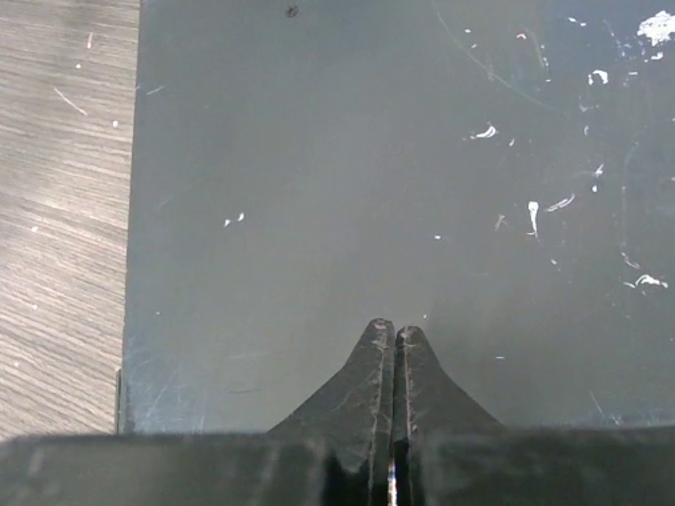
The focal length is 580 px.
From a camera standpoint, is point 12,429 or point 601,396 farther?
point 12,429

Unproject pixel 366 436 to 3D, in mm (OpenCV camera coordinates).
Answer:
(4, 25, 78)

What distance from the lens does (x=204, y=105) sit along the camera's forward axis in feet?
0.834

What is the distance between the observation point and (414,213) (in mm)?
204

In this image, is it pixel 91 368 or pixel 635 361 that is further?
pixel 91 368

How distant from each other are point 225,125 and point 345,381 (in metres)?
0.169

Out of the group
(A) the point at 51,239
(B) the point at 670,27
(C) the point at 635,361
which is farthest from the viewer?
(A) the point at 51,239

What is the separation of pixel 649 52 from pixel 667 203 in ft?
0.185

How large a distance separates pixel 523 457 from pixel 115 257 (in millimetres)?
303

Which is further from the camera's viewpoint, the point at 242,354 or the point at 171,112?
the point at 171,112

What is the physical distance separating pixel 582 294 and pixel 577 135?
5.6 centimetres

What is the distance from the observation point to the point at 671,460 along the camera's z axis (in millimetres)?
31

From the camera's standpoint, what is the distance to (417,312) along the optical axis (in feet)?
0.632

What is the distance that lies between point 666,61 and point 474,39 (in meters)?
0.069

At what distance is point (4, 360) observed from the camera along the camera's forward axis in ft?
1.043

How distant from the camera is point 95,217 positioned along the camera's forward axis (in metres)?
0.323

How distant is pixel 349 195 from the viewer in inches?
8.49

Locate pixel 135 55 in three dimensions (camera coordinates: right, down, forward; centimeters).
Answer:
(-11.5, -11.3, 34.9)

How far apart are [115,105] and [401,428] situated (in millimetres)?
312

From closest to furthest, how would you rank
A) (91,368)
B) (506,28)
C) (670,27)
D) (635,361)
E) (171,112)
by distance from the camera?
(635,361)
(670,27)
(506,28)
(171,112)
(91,368)

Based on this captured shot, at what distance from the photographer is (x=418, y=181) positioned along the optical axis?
0.678ft

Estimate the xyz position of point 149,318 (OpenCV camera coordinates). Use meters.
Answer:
(-0.072, 0.026, 0.233)

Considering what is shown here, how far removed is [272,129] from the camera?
0.237 m
